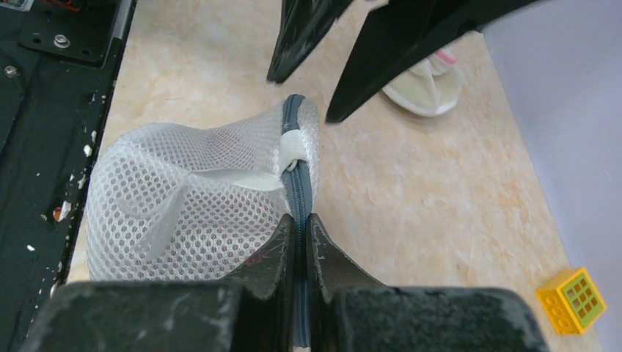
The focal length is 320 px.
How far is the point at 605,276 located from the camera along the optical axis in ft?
1.687

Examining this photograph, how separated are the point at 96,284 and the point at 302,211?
101 mm

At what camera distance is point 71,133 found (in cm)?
29.8

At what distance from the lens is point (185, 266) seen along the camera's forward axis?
0.496 ft

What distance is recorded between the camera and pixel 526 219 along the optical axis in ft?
1.763

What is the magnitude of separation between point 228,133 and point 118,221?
9.4 cm

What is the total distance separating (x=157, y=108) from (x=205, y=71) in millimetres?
81

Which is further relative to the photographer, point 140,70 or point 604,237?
point 604,237

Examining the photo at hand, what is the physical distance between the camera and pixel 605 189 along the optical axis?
20.69 inches

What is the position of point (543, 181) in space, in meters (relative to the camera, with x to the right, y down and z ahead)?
(0.449, 0.006, 0.608)

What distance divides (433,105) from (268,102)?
0.839ft

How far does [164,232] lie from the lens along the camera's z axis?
0.153 m

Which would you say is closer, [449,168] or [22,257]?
[22,257]

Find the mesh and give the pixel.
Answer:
(221, 178)

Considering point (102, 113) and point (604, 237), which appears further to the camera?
point (604, 237)

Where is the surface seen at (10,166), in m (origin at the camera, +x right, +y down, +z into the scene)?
(-0.256, -0.010, 0.267)

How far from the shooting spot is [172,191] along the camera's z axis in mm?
162

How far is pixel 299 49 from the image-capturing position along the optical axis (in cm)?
14.5
